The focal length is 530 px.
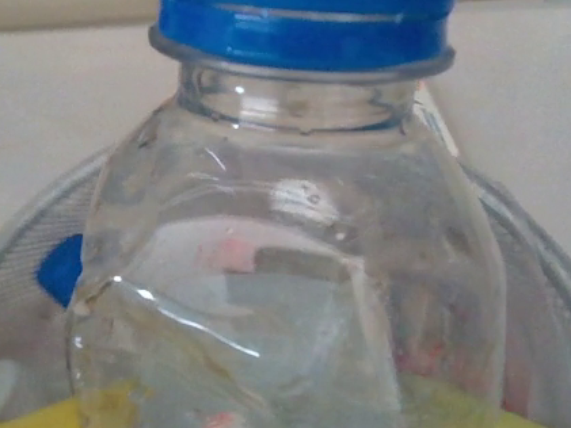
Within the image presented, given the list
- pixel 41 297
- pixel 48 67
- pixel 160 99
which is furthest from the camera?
pixel 48 67

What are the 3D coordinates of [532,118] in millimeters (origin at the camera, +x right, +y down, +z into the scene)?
(222, -86, 486)

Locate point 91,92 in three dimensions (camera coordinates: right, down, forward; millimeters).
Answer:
(-230, -144, 622)

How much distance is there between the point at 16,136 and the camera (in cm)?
62.4

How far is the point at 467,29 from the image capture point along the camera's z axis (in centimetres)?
53.6

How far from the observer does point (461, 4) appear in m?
0.55

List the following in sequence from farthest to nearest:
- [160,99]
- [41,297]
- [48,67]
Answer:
1. [48,67]
2. [160,99]
3. [41,297]

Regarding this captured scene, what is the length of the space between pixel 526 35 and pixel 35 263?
19.21 inches

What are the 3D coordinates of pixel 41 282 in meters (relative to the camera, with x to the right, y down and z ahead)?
(-0.104, 0.029, 0.221)

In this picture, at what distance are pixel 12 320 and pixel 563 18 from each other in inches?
21.05

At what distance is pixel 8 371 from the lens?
21.5cm

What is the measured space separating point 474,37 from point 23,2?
1.806 ft

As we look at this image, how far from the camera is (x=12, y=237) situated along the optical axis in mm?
224

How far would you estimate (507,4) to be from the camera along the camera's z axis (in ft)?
1.78

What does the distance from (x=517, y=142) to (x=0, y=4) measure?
0.65 m

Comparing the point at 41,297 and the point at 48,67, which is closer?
the point at 41,297

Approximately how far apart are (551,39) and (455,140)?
0.448ft

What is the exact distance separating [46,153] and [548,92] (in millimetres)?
528

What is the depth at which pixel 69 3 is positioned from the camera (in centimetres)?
66.2

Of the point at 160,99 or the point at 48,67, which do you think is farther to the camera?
the point at 48,67

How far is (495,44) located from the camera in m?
0.52

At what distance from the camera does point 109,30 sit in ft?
2.15

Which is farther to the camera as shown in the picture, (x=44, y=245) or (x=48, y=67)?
(x=48, y=67)
